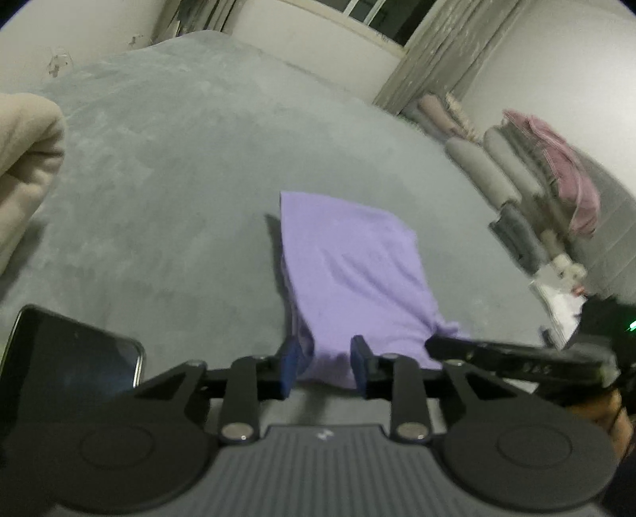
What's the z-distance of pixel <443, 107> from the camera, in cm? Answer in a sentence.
From the lens, pixel <443, 107> is about 200.4 centimeters away.
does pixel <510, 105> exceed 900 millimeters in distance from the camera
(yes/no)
yes
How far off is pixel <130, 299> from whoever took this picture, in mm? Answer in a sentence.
Looking through the camera, pixel <130, 299> is about 146 millimeters away.
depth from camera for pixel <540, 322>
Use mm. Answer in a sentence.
The depth of pixel <540, 322> is 515 millimeters.
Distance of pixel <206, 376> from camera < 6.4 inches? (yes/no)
yes
